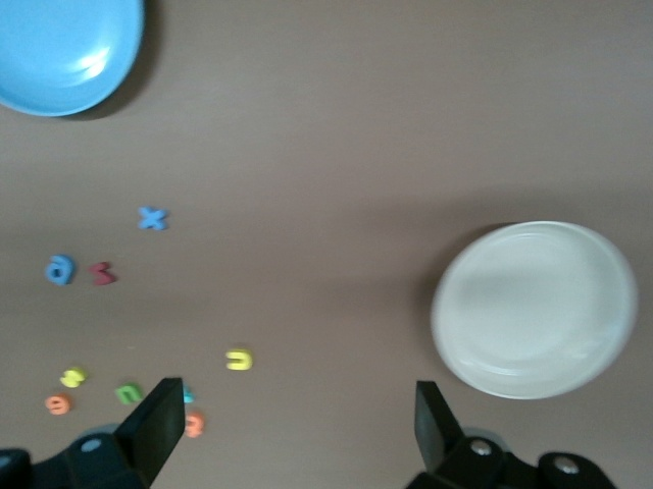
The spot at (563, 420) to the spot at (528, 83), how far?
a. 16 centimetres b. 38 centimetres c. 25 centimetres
b.
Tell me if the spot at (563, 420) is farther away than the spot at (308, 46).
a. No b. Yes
b.
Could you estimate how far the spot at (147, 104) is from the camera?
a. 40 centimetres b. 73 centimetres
a.
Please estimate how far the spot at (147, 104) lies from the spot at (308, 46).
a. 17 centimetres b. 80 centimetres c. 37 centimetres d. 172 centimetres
a.
